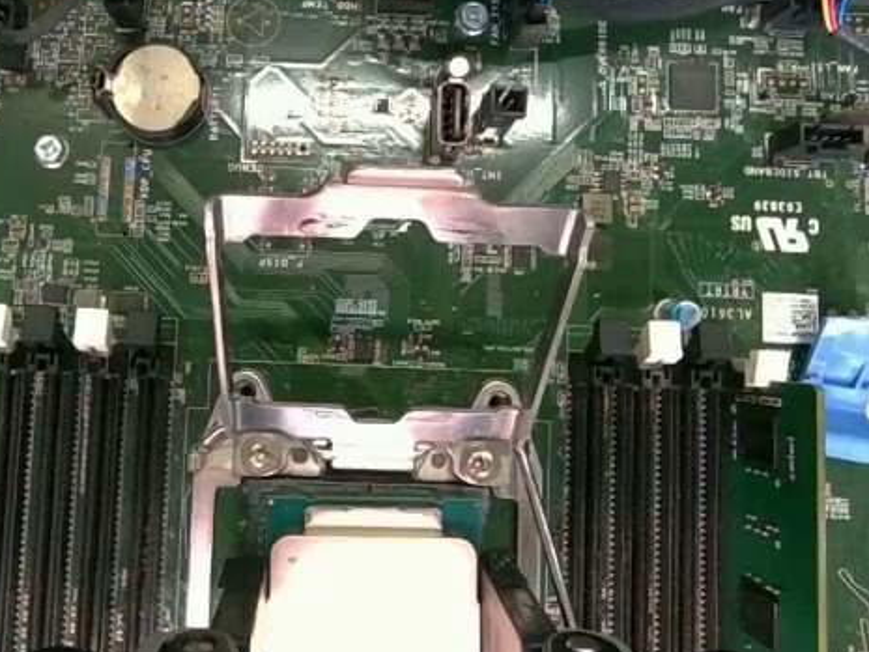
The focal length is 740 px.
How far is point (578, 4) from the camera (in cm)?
17.2
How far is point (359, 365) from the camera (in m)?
0.164
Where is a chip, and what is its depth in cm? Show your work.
Location: (692, 79)
Opposite edges: (692, 62), (692, 111)
Span in pixels = 111 − 62 = 49 px
True span ≈ 1.1 cm
Distance = focal length × true span ÷ span in pixels = 740 × 1.1 ÷ 49 = 16.6 cm
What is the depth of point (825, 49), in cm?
17.2
